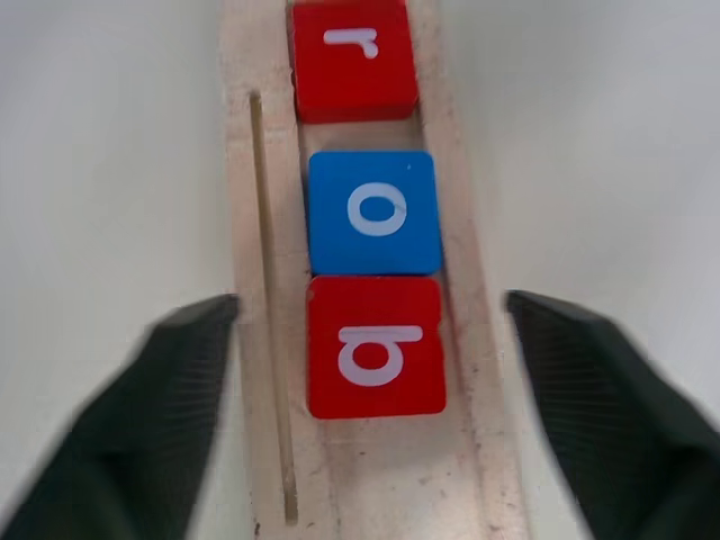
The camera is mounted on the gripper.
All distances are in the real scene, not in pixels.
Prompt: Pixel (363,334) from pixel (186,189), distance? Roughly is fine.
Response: about 71 mm

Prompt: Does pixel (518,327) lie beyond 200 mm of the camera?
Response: no

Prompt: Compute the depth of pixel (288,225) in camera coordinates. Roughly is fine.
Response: about 106 mm

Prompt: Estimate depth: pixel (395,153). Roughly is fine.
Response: about 103 mm

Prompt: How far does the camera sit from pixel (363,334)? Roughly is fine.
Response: about 93 mm

